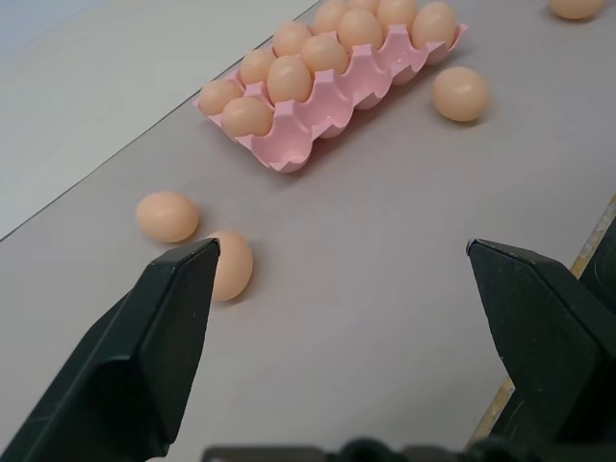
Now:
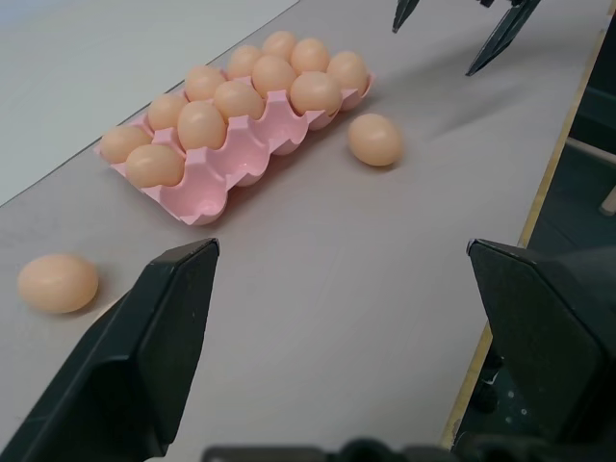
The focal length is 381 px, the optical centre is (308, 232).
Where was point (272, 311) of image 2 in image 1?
[349, 252]
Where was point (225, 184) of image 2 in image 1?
[311, 135]
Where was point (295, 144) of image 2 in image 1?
[378, 98]
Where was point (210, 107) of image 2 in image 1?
[298, 61]
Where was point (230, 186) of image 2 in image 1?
[315, 137]
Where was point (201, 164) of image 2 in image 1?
[288, 115]
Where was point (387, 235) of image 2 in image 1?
[465, 189]
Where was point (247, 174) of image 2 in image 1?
[332, 126]
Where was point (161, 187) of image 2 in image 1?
[252, 136]
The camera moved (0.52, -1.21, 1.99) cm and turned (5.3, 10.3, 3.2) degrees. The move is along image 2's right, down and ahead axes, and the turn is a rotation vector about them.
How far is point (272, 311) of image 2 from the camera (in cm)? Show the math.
Same point in image 1: (349, 252)
Lens distortion: small
With the camera's turn undone = (349, 252) rotated by (-5.3, -10.3, -3.2) degrees = (282, 287)
Parallax in y = 287 − 311 = -24 px
Pixels from centre = 287 − 232 = 55 px
Depth = (focal length × move down − pixels from centre × move ahead) / parallax = (381 × (-1.21) − 55 × 1.99) / (-24) = (-461.01 − 109.45) / (-24) = -570.46 / (-24) = 23.8 cm
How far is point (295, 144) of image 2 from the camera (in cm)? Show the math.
Same point in image 1: (378, 98)
Lens distortion: small
With the camera's turn undone = (378, 98) rotated by (-5.3, -10.3, -3.2) degrees = (301, 137)
Parallax in y = 137 − 144 = -7 px, too small to triangulate
Depth ≈ 30.4 cm
